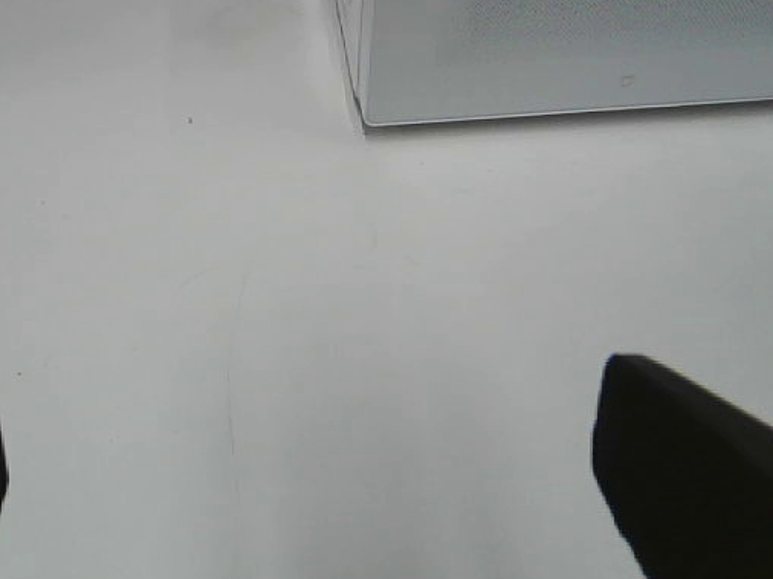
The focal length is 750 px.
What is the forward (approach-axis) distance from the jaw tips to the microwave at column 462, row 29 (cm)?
~39.4 cm
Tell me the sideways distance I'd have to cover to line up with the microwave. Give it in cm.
right 10.6 cm
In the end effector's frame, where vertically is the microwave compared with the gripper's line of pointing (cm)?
up 4.8 cm
